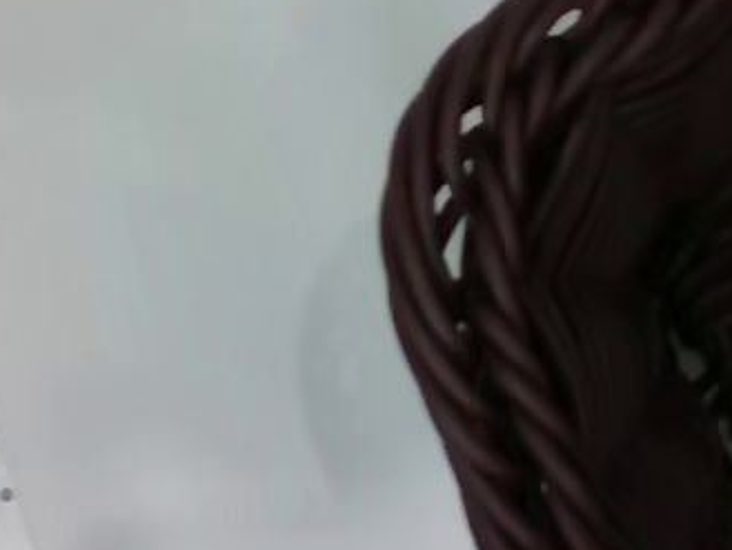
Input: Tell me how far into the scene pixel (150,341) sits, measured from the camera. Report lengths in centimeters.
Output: about 27.4 cm
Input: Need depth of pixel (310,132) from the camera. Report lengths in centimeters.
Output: about 26.8 cm
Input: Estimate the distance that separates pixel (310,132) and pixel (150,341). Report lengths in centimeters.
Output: about 5.3 cm
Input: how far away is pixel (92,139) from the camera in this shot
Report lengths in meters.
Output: about 0.276 m
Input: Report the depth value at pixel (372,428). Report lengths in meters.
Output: about 0.267 m
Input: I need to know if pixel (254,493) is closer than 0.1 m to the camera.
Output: no
